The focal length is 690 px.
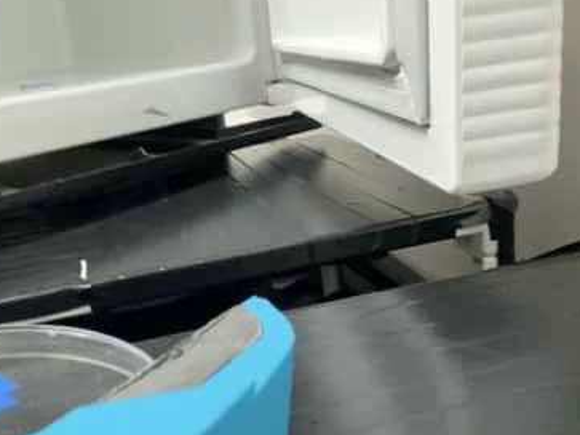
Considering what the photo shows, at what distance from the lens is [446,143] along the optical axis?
0.256m

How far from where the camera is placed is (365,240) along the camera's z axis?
1.076 feet

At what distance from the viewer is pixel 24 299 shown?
0.290m

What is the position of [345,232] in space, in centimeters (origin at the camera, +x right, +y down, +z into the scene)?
(2.5, 0.7, 32.5)

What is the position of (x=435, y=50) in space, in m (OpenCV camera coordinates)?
(0.050, -0.058, 0.255)

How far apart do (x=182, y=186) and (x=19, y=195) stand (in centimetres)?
9.7

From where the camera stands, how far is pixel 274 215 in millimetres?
356

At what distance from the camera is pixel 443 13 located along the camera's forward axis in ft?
0.803

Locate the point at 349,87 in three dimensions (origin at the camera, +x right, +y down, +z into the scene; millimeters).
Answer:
(29, -64, 352)

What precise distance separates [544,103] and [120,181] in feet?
0.846

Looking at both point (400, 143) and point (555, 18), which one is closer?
point (555, 18)

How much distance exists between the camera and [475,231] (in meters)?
0.345

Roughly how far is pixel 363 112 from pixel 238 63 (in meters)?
0.203

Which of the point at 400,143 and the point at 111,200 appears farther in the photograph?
the point at 111,200

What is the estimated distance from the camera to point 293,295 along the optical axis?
0.324 meters

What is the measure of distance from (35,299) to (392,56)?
178 mm

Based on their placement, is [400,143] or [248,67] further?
[248,67]

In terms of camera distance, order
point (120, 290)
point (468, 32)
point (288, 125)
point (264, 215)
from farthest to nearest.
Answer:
point (288, 125) → point (264, 215) → point (120, 290) → point (468, 32)

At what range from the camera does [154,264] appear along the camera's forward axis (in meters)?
0.307

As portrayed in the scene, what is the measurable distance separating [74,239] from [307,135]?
21.6 centimetres

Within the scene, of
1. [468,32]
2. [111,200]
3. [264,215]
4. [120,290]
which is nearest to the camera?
[468,32]

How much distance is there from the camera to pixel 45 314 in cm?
29.5

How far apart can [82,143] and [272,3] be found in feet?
0.564
